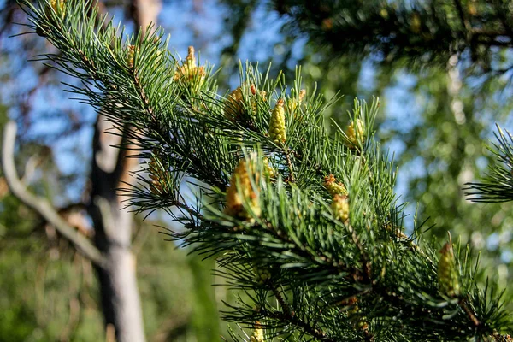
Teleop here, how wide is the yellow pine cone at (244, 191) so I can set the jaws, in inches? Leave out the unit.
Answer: 0.7
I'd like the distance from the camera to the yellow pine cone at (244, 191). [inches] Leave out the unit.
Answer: 15.9
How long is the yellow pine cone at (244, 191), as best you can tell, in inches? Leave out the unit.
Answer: 1.3
